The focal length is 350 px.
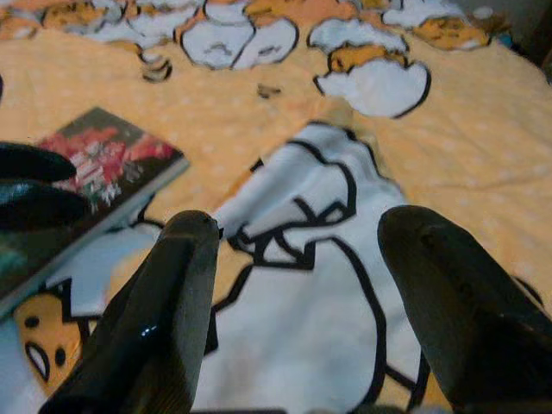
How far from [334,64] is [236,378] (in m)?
0.39

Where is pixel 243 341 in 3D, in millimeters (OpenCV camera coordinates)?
(-15, 66, 174)

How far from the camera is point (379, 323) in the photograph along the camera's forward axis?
18.8 centimetres

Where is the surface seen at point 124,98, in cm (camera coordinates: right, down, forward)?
(-16.2, -11.9, 38.2)

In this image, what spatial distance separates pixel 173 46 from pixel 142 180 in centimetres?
31.3

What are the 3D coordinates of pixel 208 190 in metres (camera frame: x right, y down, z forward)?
(-0.053, -0.014, 0.286)

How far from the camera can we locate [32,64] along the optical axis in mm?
426

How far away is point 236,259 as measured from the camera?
0.20m

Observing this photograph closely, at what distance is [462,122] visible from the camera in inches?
13.57

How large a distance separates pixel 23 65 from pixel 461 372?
0.53 meters

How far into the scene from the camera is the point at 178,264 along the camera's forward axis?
70 millimetres

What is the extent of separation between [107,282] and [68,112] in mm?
230

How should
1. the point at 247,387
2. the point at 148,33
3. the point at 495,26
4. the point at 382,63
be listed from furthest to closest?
the point at 495,26, the point at 148,33, the point at 382,63, the point at 247,387

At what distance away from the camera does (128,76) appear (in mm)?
413

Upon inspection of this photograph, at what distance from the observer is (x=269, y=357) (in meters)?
0.17

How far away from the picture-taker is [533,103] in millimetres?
367

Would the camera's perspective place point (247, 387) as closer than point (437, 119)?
Yes

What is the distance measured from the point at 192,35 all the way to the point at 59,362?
1.588ft

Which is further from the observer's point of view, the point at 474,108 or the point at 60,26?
the point at 60,26

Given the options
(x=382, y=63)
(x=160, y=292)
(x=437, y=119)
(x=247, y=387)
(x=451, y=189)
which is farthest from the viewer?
(x=382, y=63)

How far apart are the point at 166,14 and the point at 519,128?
1.851 feet

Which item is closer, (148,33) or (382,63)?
(382,63)

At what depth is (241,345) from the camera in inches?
6.82
